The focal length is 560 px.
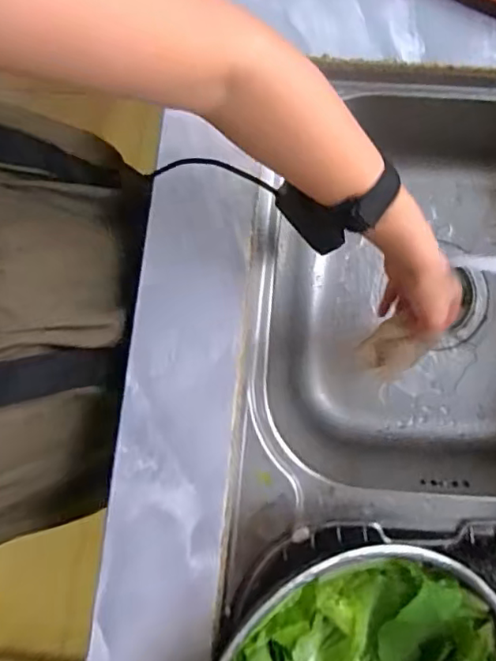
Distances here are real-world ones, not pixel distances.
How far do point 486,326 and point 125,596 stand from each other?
47.1 centimetres

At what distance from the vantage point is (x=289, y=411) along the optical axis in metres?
0.704

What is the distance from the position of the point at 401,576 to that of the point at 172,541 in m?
0.194

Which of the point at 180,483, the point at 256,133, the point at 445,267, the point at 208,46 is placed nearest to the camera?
the point at 208,46

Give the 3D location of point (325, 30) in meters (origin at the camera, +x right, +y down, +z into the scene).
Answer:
(0.075, -0.303, 0.516)

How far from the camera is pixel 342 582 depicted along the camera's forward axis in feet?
1.648

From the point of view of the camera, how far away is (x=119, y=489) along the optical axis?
1.763 ft

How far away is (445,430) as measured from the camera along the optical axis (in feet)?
2.234

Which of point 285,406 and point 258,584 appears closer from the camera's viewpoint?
point 258,584

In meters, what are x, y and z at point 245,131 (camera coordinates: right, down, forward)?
(-0.002, -0.140, 0.378)

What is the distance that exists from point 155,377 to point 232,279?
0.352ft

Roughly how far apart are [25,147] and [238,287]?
0.700ft

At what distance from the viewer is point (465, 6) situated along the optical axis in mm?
475

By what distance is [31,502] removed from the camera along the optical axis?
568mm

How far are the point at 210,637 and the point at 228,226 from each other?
0.336m

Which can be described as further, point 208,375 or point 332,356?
point 332,356

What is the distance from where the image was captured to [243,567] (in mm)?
543

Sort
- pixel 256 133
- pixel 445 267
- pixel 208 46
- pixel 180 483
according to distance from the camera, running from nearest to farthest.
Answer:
pixel 208 46, pixel 256 133, pixel 445 267, pixel 180 483

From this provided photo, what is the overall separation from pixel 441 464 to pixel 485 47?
468 millimetres

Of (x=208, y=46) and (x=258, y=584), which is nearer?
(x=208, y=46)

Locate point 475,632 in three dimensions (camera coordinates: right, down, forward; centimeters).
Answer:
(18.8, 23.8, 48.3)

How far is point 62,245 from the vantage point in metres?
0.487

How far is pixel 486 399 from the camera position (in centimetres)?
67.2
